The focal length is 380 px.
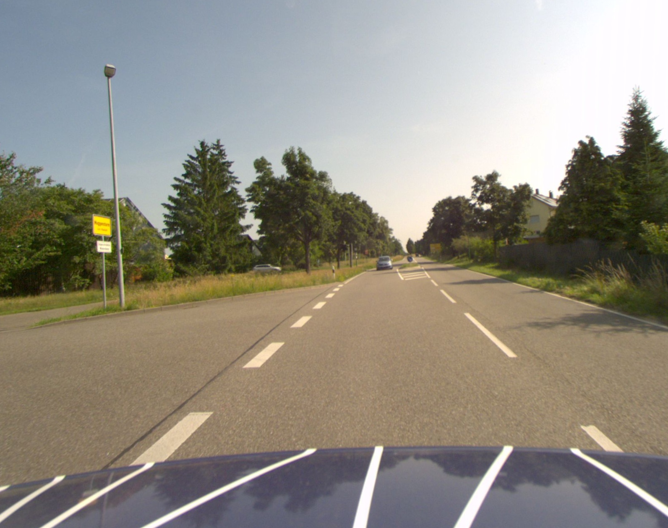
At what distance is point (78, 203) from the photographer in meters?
27.2

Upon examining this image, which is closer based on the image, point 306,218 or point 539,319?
point 539,319

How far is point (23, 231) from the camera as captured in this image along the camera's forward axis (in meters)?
22.1

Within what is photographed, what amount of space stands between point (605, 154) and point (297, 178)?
19.9 metres

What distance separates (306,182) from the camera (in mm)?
27512

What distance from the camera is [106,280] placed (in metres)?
33.9

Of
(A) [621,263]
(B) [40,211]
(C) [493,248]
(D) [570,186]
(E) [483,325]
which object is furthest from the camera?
(C) [493,248]

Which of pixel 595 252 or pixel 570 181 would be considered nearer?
pixel 595 252

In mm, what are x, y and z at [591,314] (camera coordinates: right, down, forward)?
(6206, 1214, 8502)

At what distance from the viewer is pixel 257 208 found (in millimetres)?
32420

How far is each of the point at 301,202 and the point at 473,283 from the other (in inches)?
699

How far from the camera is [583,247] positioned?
16294 millimetres

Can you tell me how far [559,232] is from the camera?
59.8 feet

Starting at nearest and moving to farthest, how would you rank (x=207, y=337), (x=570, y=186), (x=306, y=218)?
(x=207, y=337), (x=570, y=186), (x=306, y=218)

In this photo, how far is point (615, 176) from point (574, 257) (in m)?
4.60

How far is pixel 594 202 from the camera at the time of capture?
17.7 m

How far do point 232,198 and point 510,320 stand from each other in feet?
138

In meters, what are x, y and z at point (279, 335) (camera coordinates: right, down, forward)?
(-1.10, 1.52, 8.35)

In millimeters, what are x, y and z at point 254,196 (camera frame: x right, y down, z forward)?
(-5761, -5116, 29657)

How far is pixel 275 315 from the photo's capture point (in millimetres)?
11142

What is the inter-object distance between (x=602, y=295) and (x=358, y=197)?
1689 inches

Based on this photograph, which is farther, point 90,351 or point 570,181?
point 570,181

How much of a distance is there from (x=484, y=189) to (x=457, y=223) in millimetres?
21975
